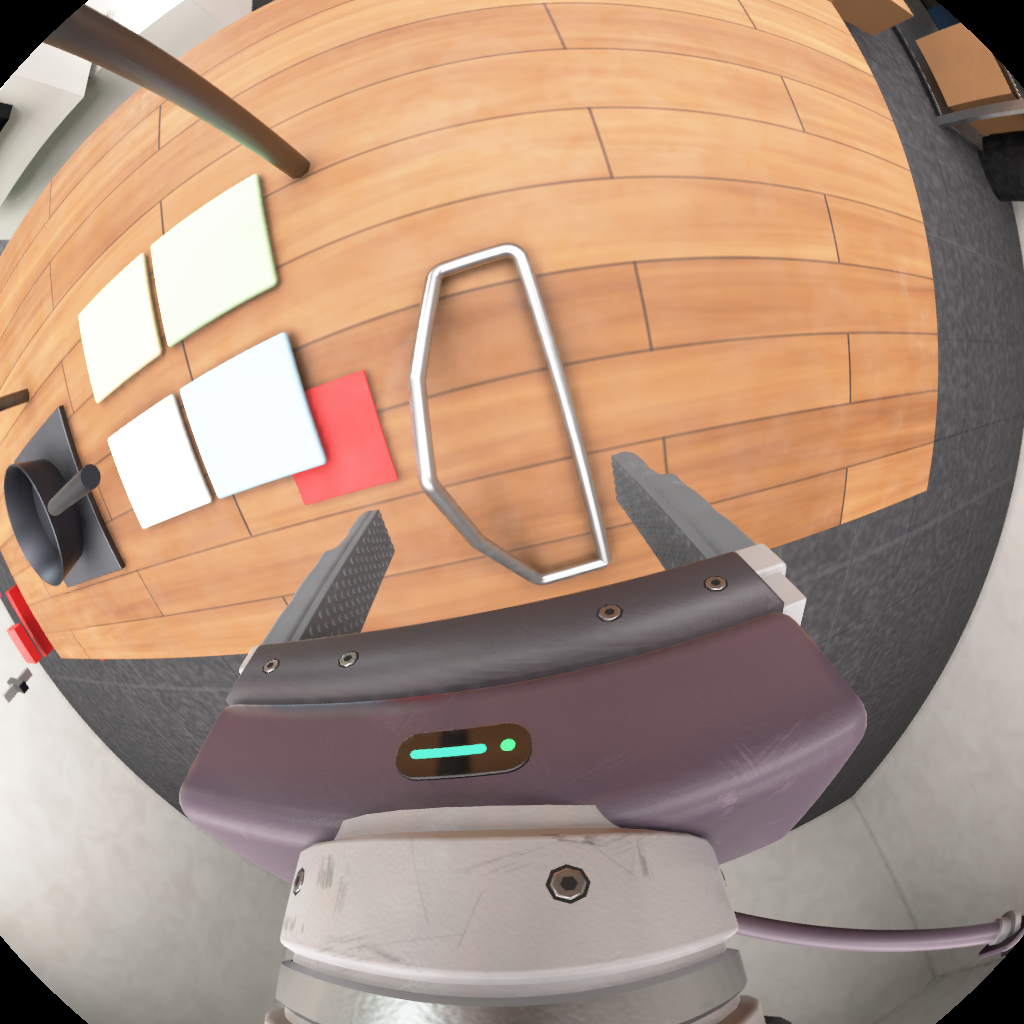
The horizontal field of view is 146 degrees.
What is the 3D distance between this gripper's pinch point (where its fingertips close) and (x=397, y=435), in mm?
146

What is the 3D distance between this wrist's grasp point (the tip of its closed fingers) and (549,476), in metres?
0.134

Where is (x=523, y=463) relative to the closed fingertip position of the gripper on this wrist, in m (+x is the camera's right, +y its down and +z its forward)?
(0.015, -0.034, 0.122)

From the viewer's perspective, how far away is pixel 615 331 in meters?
0.268

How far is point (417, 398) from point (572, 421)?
113 millimetres

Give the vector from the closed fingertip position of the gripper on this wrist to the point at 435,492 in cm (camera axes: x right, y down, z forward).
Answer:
(-4.0, -0.9, 5.6)

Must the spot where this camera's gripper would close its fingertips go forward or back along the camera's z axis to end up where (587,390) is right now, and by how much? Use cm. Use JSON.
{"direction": "forward", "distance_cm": 10.0}

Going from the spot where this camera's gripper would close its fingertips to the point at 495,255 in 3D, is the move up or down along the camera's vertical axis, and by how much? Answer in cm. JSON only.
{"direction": "up", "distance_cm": 17.1}

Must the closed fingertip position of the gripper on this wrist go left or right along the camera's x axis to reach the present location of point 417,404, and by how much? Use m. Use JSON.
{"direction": "left", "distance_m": 0.051}

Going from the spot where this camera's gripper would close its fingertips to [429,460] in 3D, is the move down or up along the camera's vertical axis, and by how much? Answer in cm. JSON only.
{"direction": "up", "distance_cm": 2.8}

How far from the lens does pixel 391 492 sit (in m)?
0.313

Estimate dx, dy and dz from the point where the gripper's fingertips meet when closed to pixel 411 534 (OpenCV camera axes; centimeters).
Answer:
(-7.8, 2.2, 14.3)

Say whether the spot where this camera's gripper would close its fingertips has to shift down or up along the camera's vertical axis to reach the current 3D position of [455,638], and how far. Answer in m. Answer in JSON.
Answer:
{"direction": "down", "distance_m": 0.027}

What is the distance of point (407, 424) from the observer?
0.291 meters

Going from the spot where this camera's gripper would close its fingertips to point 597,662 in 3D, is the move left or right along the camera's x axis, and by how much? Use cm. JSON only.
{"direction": "right", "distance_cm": 2.0}

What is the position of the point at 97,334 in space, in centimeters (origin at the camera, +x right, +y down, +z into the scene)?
(-42.1, -18.0, 21.8)

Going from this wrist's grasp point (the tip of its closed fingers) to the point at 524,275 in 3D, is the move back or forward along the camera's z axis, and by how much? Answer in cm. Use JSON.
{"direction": "forward", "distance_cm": 5.5}

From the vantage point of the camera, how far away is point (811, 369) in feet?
0.910

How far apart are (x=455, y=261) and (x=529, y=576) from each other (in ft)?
0.812

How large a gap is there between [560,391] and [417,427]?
106mm
